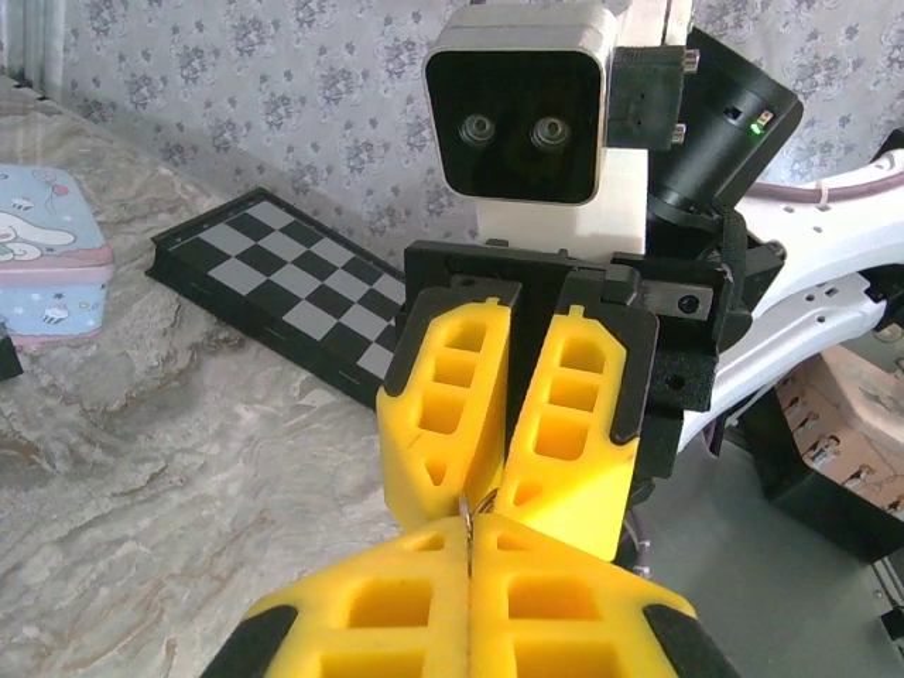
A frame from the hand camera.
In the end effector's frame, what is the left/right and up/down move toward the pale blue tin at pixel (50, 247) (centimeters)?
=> left 30 centimetres and down 4 centimetres
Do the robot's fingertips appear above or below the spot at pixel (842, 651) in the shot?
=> above
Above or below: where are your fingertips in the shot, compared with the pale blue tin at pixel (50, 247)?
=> below
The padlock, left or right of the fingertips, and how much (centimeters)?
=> left 32 centimetres
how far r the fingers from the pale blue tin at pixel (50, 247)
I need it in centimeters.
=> 43 centimetres
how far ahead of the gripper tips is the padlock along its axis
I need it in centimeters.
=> 27 centimetres
